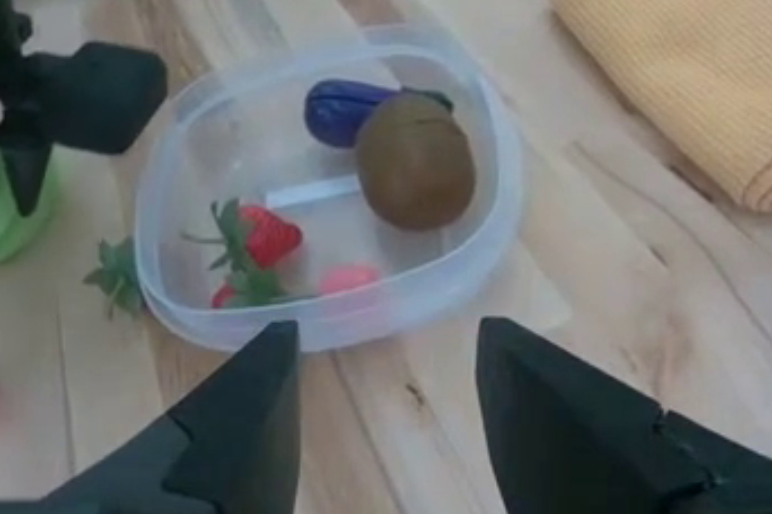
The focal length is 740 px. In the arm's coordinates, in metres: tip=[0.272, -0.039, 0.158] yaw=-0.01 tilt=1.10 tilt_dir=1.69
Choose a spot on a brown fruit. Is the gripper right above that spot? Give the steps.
Brown fruit: at (414, 161)
Going straight down, the gripper lands: below the picture
Error right in the picture ≈ -0.003 m
Error up in the picture ≈ 0.168 m
Picture right, in the arm's axes = (cos(yaw), sin(yaw)) = (cos(-0.01), sin(-0.01)) = (1.000, -0.010)
Picture up, in the arm's axes = (-sin(yaw), cos(yaw)) = (0.010, 1.000)
Move = error right × picture right + error up × picture up = -0.003 × (1.000, -0.010) + 0.168 × (0.010, 1.000) = (-0.001, 0.168) m
Goal = tip + move = (0.272, -0.039) + (-0.001, 0.168) = (0.271, 0.129) m
Length of the move = √((-0.001)² + 0.168²) = 0.168 m
Lined up (within 0.02 m)? 0.168 ≥ 0.02, so no
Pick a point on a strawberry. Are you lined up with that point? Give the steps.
Strawberry: at (258, 235)
Going straight down, the gripper lands: below the picture
Error right in the picture ≈ -0.079 m
Error up in the picture ≈ 0.162 m
Picture right, in the arm's axes = (cos(yaw), sin(yaw)) = (cos(-0.01), sin(-0.01)) = (1.000, -0.010)
Picture up, in the arm's axes = (-sin(yaw), cos(yaw)) = (0.010, 1.000)
Move = error right × picture right + error up × picture up = -0.079 × (1.000, -0.010) + 0.162 × (0.010, 1.000) = (-0.077, 0.163) m
Goal = tip + move = (0.272, -0.039) + (-0.077, 0.163) = (0.195, 0.124) m
Length of the move = √((-0.077)² + 0.163²) = 0.180 m
Lined up (within 0.02 m)? 0.180 ≥ 0.02, so no
